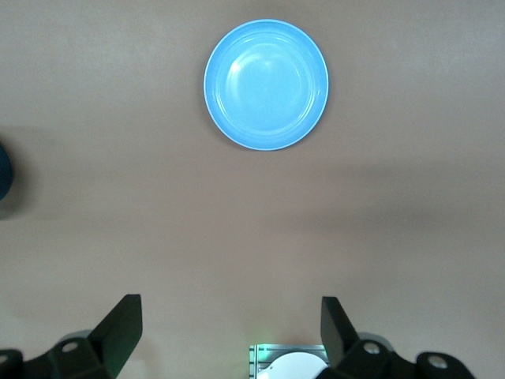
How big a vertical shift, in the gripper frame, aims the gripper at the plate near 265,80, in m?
Looks like 0.199 m up.
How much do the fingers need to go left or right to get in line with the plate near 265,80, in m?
0.032 m to the right, roughly.
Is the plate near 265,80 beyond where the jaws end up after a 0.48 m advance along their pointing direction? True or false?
False.
